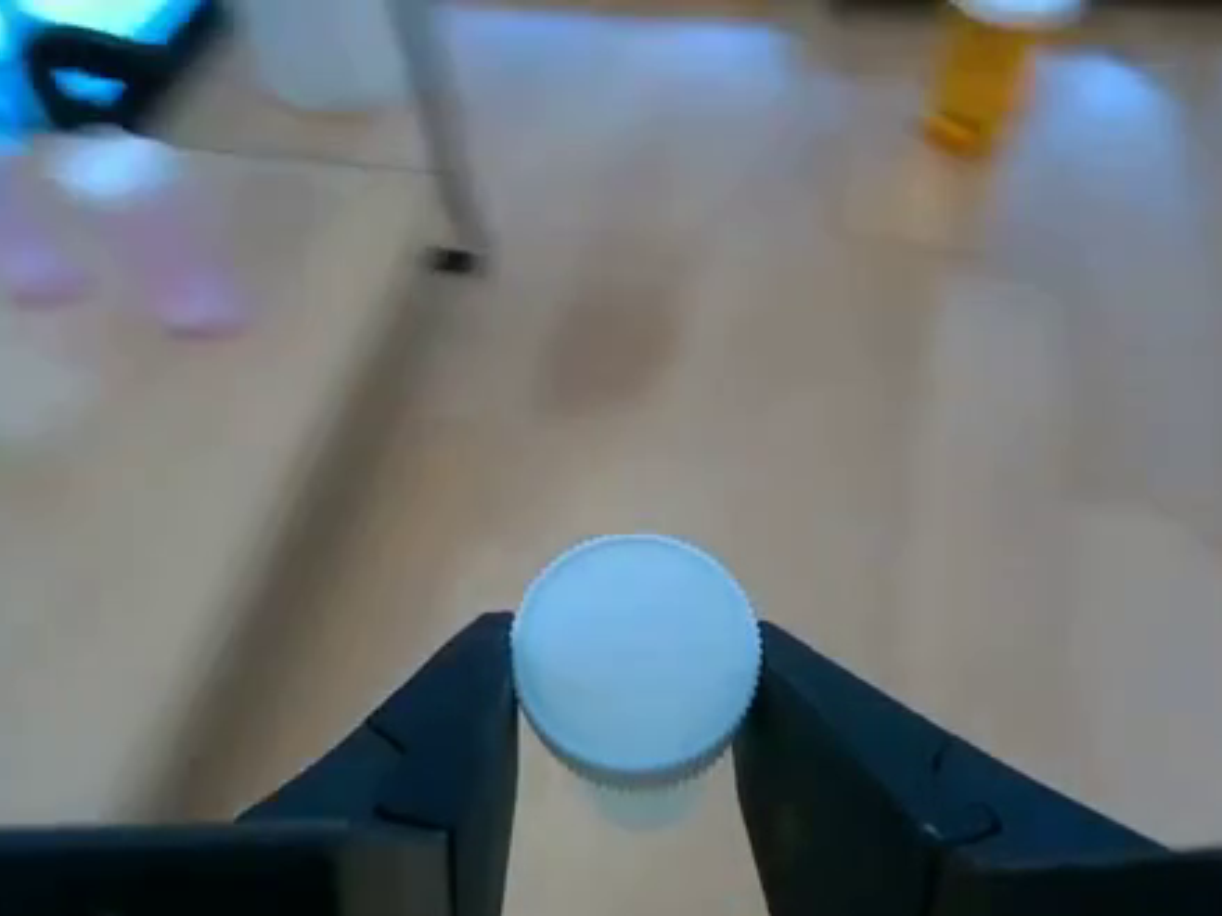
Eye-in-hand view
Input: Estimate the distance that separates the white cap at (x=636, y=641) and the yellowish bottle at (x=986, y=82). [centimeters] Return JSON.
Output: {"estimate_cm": 37.2}
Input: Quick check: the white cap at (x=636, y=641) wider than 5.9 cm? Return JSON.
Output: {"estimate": false}
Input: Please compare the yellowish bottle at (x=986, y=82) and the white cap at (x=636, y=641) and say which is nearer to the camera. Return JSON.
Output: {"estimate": "white cap"}
